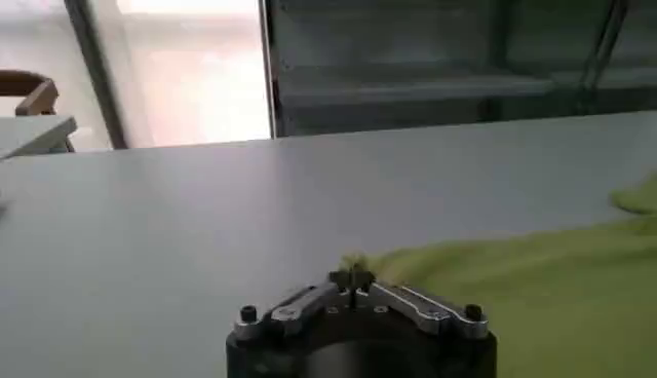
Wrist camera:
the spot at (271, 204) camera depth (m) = 0.31
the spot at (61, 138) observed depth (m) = 0.53
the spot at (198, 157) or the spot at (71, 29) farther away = spot at (71, 29)
